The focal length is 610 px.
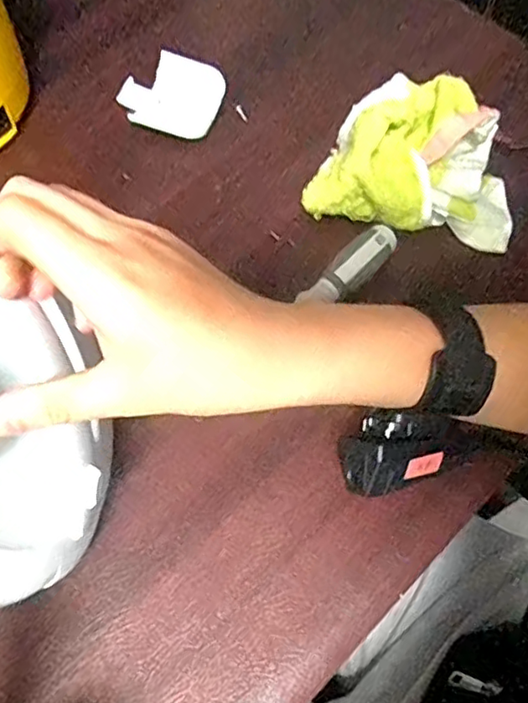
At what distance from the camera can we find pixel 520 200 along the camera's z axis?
0.56 m

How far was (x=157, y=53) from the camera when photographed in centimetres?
55.8

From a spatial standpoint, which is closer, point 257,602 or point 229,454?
point 257,602

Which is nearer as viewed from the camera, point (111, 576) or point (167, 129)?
point (111, 576)

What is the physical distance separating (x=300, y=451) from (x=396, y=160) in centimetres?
21.2

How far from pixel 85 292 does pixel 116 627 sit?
0.20 m

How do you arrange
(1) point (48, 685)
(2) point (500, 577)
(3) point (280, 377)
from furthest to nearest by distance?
(2) point (500, 577) → (1) point (48, 685) → (3) point (280, 377)

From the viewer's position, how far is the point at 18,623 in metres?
0.33

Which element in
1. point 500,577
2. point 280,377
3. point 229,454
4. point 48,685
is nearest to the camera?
point 280,377

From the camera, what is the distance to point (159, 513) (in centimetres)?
36.2

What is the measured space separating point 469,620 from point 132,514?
1.031ft

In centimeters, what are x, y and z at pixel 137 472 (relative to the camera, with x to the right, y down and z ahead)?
(-7.8, 7.6, 37.6)

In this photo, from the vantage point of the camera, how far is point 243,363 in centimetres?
25.3

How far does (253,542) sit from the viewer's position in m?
0.35

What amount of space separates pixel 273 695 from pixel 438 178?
0.36 meters

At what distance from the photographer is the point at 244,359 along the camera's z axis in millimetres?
253

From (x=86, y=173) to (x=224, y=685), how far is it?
475 mm

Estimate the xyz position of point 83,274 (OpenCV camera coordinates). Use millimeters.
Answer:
(-64, -26, 229)

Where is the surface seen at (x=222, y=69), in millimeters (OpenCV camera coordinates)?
(-34, -233, 558)

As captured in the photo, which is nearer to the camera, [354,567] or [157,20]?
[354,567]

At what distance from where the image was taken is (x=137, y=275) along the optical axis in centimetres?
23.4

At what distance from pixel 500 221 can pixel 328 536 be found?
267mm

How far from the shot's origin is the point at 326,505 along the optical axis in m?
0.37
